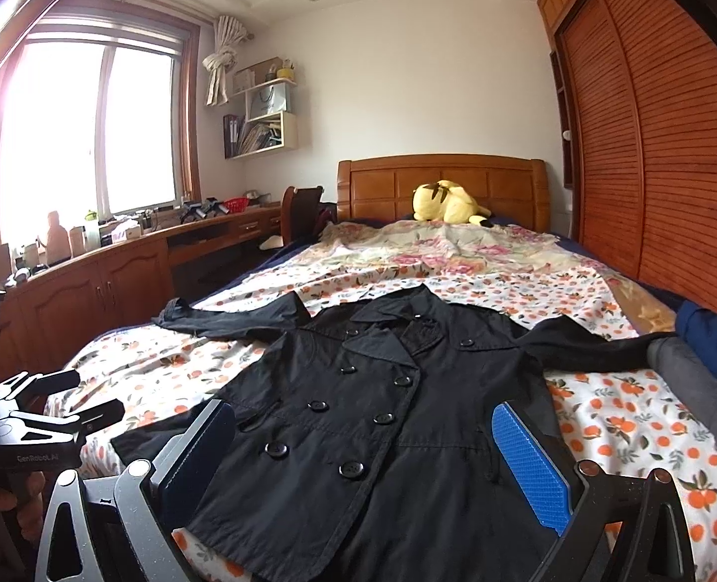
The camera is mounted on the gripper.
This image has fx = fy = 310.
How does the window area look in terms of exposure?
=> The window is overexposed, so its panes look almost pure white.
I wonder if the wooden headboard at (510, 187) is further away from the camera than the cluttered wooden worktop at (132, 254). Answer yes or no.
=> yes
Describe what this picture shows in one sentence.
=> A black buttoned coat is spread out on a bed with a fruit-patterned cover in a bedroom, with gripper jaws visible at the bottom of the view.
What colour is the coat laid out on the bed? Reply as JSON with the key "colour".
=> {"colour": "black"}
Estimate the camera's range to the surface at (423, 278). Round it.
=> 93cm
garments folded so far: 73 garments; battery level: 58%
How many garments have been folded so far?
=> So far, 73 garments have been folded.
